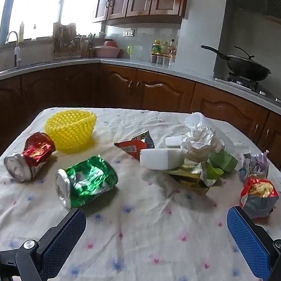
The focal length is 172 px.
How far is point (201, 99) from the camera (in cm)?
95.4
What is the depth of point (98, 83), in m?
1.387
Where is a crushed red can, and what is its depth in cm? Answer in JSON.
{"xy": [30, 157], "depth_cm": 21.6}
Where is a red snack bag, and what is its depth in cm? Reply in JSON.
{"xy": [258, 197], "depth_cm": 21.8}
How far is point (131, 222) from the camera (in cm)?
21.2
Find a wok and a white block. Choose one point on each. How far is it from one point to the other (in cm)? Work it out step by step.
Wok: at (246, 67), depth: about 87.9 cm
White block: at (161, 158), depth: about 25.3 cm
Difference in the image plane: about 82.8 cm
Depth difference = 87.9 - 25.3 = 62.6 cm
Straight-line distance = sqrt(difference in the image plane^2 + depth difference^2) = sqrt(82.8^2 + 62.6^2) = 103.8 cm
